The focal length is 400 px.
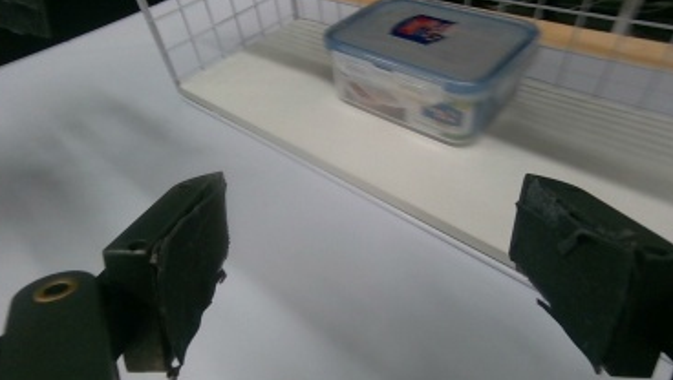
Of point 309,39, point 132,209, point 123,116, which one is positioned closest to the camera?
point 132,209

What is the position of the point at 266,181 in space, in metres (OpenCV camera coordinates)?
(-0.048, -0.006, 0.269)

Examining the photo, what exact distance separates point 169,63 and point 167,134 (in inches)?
2.49

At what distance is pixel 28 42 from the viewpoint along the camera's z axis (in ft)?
1.517

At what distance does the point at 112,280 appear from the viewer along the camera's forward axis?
6.5cm

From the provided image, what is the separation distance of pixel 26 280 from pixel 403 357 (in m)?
0.216

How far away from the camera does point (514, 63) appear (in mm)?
225

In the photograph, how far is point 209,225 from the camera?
0.085 m

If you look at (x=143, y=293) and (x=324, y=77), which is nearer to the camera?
(x=143, y=293)

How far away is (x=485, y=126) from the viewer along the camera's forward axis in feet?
0.844

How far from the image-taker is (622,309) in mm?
68

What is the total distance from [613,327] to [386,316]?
13.2 cm

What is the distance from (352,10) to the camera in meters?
0.414

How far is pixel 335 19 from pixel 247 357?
33.9 centimetres

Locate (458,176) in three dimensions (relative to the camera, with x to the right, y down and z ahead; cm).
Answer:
(7.2, -0.8, 23.6)

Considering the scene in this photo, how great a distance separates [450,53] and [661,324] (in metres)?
0.197

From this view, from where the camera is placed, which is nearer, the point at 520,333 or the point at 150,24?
the point at 520,333

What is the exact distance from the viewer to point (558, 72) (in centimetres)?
31.0

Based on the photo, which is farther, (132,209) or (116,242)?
(132,209)

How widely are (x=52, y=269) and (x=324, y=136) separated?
0.186m

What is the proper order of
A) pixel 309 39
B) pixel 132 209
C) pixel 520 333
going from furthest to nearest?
pixel 309 39
pixel 132 209
pixel 520 333

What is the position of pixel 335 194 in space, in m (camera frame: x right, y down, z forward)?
(-0.001, 0.003, 0.254)

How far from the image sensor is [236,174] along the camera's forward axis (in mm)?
276
